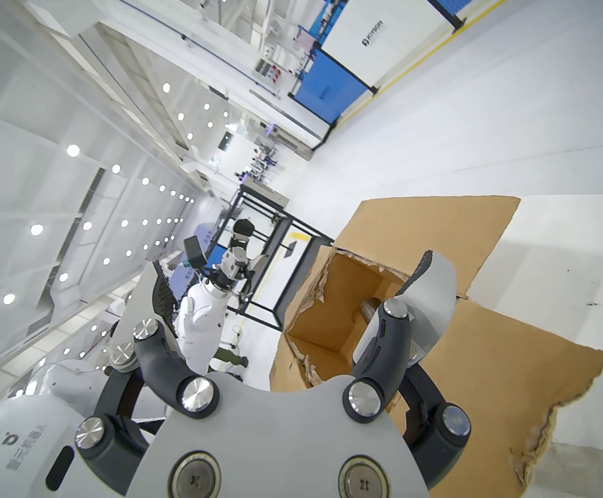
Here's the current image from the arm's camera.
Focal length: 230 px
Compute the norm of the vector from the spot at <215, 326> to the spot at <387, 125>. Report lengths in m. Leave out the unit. 2.71
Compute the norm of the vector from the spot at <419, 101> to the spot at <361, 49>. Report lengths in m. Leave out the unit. 1.49
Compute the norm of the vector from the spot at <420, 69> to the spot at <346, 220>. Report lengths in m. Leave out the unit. 1.86
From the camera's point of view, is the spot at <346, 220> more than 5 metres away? nope
